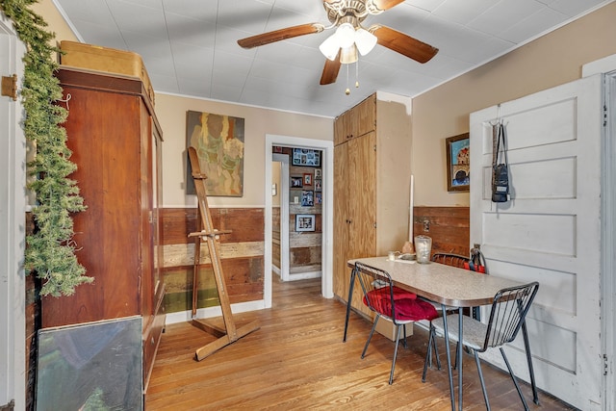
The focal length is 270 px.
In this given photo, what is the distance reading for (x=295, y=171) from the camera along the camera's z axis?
15.7 feet

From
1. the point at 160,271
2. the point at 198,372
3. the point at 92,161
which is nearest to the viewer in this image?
the point at 92,161

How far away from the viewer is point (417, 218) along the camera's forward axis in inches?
118

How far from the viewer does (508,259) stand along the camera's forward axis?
81.3 inches

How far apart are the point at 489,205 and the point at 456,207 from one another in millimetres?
391

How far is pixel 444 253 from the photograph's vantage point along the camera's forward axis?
8.41 feet

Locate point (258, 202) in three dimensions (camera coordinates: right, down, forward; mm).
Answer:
(-623, -36, 3420)

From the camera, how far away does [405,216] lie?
301cm

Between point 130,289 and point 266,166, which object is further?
point 266,166

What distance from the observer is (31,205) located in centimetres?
134

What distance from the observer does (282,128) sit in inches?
139

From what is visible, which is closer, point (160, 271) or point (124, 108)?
point (124, 108)

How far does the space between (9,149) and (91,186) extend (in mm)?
343

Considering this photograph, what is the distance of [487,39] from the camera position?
6.62 ft

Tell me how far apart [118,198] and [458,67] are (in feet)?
9.31

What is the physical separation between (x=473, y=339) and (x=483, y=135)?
157cm

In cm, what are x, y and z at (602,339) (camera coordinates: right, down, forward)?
(174, 79, 161)

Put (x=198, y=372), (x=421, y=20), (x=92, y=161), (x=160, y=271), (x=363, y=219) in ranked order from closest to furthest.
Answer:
(x=92, y=161)
(x=421, y=20)
(x=198, y=372)
(x=160, y=271)
(x=363, y=219)

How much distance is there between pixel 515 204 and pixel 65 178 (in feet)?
9.46

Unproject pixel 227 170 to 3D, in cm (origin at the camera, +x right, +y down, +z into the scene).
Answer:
(-96, -41, 324)

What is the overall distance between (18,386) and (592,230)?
10.3 ft

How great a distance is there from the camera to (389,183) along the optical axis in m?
2.93

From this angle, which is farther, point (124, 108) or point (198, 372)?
point (198, 372)
